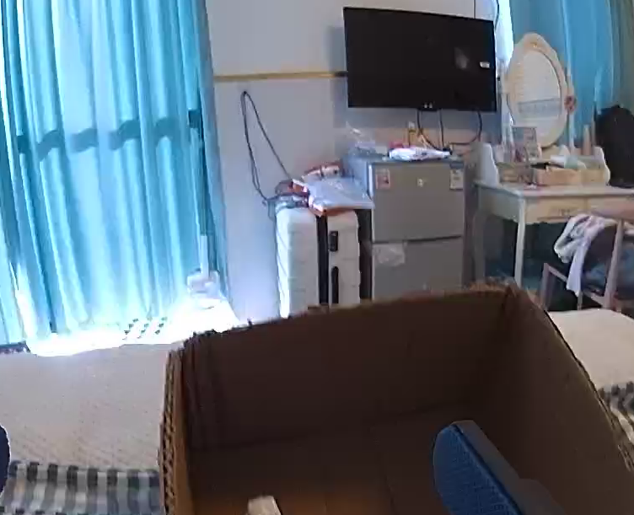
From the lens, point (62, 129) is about 194.9 cm away.
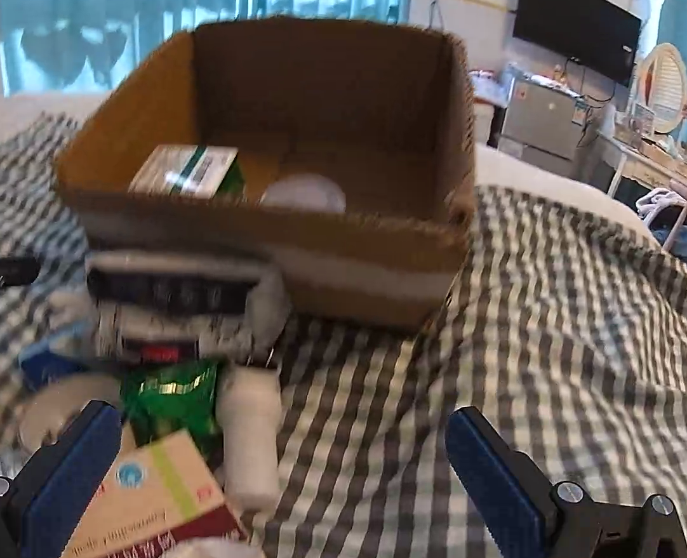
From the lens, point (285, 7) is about 182.8 cm away.
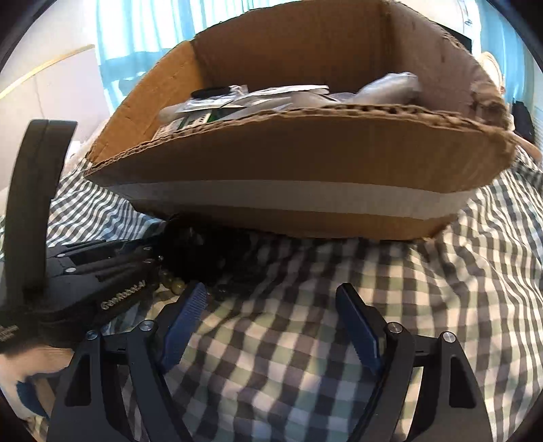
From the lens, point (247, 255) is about 16.0 cm away.
